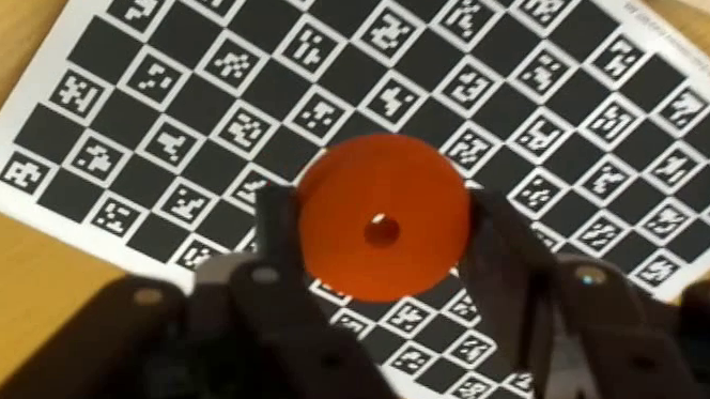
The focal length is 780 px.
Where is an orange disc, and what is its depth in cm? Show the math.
Position in the image: (381, 192)
Edges: (383, 134), (383, 301)
Size in pixels = 301 - 134 = 167 px
Real size ~ 3.6 cm
Depth = focal length * real size / size in pixels = 780 * 3.6 / 167 = 16.8 cm
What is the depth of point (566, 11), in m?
0.278
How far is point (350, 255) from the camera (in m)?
0.162
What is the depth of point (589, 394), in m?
0.095
